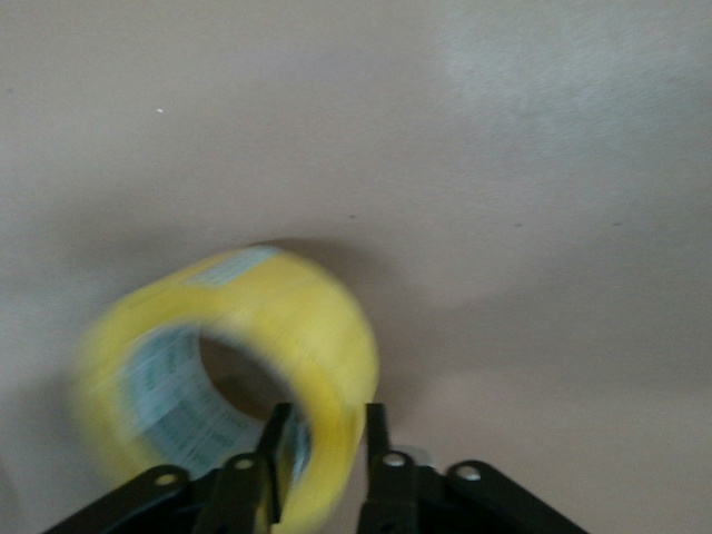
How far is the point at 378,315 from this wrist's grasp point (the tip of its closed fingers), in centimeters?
6.3

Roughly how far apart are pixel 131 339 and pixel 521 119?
0.180 metres

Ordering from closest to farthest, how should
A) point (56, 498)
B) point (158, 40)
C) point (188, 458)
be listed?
point (188, 458) → point (158, 40) → point (56, 498)

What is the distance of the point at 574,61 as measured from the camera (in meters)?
0.186

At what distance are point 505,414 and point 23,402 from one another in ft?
0.844

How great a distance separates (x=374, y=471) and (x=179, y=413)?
109mm

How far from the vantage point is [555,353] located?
0.208m

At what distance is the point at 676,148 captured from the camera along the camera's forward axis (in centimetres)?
18.9

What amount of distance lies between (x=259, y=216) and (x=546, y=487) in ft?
0.657

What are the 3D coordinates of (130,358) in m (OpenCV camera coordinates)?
(-0.080, 0.032, 0.151)

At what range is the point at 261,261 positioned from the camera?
0.169m

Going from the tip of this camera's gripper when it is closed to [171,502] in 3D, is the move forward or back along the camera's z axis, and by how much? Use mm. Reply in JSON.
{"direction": "back", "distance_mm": 60}

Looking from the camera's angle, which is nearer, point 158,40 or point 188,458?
point 188,458

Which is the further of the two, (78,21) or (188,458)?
(78,21)

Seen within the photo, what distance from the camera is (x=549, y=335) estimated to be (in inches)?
8.15

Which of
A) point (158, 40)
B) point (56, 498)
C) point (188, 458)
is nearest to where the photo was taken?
point (188, 458)

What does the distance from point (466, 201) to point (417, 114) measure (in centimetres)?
4.6

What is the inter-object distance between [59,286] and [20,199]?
4.6cm

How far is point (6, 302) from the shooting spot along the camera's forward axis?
0.222 meters

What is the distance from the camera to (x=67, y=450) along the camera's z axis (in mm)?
237

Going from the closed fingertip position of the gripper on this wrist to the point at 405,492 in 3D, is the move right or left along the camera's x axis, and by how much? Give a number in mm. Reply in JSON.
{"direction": "right", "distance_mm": 22}

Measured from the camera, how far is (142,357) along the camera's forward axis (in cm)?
16.0

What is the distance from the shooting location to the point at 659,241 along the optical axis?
19.7cm

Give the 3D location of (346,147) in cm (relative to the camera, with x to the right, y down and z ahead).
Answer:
(-0.6, -5.6, 19.8)

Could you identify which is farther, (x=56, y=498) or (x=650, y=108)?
(x=56, y=498)

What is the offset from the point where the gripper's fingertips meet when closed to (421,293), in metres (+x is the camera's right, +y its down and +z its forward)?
(0.041, -0.048, 0.044)

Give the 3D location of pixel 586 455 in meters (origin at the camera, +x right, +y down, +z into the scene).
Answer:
(0.116, 0.095, 0.216)
